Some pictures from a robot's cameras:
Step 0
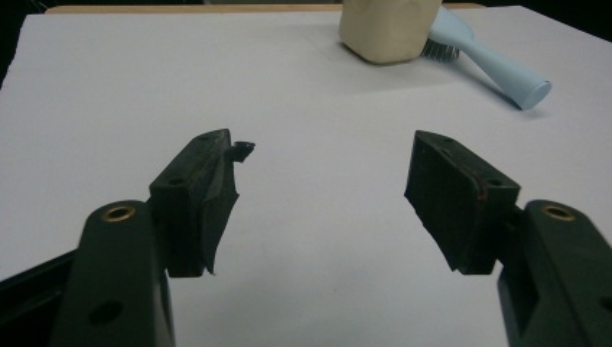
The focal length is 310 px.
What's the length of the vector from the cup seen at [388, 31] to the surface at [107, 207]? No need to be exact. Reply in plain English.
Somewhere around 31 cm.
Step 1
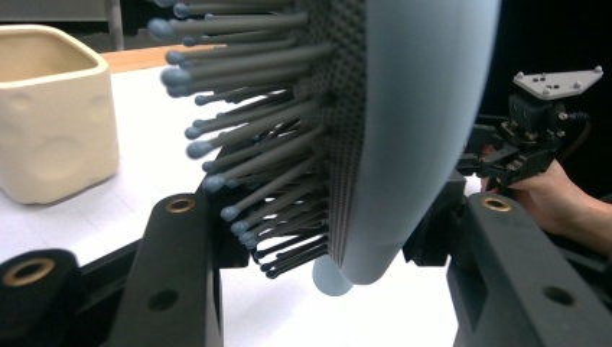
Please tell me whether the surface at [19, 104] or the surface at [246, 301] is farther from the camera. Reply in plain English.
The surface at [246, 301].
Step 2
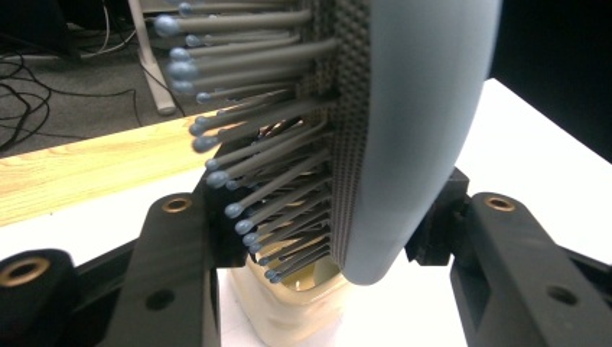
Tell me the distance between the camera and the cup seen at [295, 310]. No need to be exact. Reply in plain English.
It's 14 cm away.
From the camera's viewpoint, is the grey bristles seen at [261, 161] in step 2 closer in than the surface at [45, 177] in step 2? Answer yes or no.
Yes
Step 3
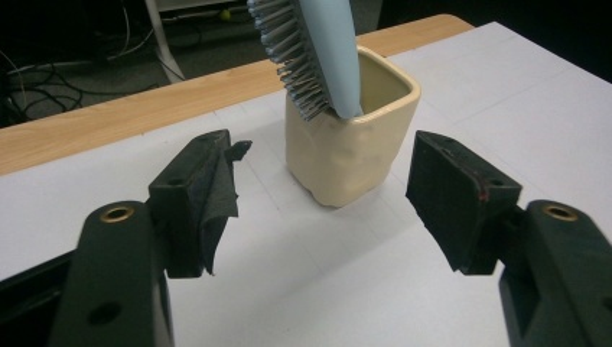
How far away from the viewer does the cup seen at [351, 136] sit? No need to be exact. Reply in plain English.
21 cm from the camera.
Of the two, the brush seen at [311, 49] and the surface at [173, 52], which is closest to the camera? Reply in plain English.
The brush seen at [311, 49] is in front.
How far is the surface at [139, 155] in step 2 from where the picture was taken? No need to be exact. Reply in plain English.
The surface at [139, 155] in step 2 sits about 33 cm away.
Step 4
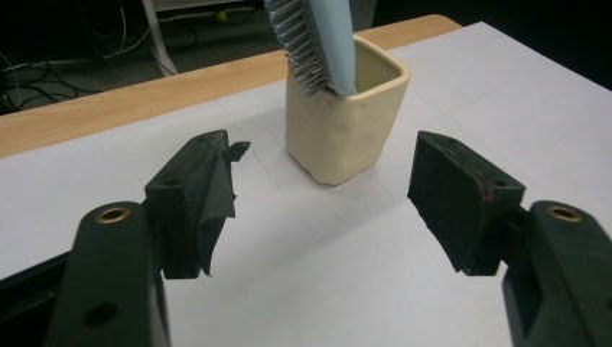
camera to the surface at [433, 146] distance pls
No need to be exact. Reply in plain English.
10 cm or so.
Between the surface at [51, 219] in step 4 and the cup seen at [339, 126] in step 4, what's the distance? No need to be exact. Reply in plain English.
Looks like 25 cm.
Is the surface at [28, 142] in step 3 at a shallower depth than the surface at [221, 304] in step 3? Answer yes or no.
No
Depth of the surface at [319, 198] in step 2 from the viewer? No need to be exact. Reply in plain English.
The depth is 8 cm.
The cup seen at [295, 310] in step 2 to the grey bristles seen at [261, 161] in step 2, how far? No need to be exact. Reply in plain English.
Roughly 10 cm.
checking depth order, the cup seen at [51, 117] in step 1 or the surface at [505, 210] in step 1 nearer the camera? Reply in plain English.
The surface at [505, 210] in step 1 is nearer.
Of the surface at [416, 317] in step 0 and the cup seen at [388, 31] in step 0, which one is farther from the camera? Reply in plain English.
It's the cup seen at [388, 31] in step 0.
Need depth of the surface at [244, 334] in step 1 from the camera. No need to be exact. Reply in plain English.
About 22 cm from the camera.
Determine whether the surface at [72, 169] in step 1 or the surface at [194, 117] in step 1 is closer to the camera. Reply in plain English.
The surface at [72, 169] in step 1 is closer to the camera.
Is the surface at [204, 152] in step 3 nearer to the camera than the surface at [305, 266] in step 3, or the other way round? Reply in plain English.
The surface at [204, 152] in step 3 is closest.
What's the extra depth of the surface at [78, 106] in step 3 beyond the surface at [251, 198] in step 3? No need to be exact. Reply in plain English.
106 cm more distance.
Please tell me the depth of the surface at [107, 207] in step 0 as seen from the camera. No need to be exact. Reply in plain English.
Close to 7 cm.
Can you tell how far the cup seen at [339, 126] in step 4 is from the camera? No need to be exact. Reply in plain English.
24 cm or so.
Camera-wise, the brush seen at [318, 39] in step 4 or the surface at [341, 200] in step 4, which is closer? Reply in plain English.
Going with the brush seen at [318, 39] in step 4.
